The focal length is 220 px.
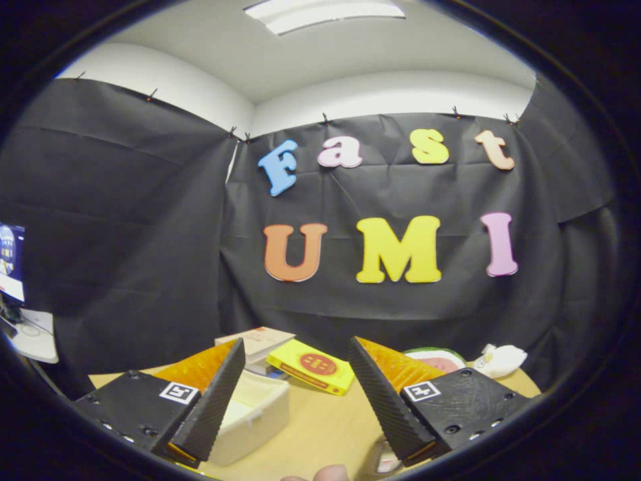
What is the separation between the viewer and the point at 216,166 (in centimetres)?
114.8

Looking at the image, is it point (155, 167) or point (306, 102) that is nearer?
point (155, 167)

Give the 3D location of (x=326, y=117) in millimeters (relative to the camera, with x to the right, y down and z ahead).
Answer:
(51, -835, 1083)

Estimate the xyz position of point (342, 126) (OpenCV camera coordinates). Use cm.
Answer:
(14.0, -75.7, 108.2)

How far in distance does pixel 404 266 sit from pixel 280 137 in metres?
1.12

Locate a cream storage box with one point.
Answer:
(253, 417)

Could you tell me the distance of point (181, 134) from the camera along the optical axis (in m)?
0.90

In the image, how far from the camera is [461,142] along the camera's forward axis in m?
0.81

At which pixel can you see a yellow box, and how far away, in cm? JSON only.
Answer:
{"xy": [311, 366], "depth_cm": 54.0}

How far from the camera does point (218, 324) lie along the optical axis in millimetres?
1023

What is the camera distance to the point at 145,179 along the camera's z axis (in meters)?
0.76

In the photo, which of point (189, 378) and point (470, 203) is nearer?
point (189, 378)

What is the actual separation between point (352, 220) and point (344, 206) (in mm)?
90

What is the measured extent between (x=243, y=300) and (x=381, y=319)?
2.306 ft

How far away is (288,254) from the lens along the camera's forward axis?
104.1 cm

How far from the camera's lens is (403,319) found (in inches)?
31.29

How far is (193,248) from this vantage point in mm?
993

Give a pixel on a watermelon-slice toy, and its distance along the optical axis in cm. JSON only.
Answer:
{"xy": [437, 359], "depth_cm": 46.3}

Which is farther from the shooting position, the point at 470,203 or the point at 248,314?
the point at 248,314

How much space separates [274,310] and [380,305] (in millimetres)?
509
